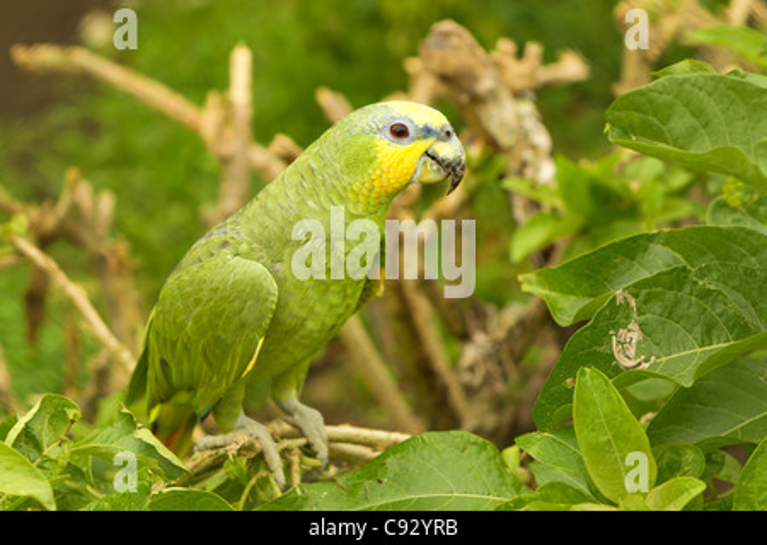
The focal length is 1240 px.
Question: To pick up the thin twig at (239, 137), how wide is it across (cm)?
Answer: 1.9 centimetres.

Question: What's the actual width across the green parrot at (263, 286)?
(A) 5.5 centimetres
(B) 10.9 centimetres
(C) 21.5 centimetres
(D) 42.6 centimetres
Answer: (B)

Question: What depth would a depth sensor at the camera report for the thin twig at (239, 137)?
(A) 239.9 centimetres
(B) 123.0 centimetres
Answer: (B)

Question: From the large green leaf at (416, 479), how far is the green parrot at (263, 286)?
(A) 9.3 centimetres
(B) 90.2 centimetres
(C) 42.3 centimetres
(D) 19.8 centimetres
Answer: (D)

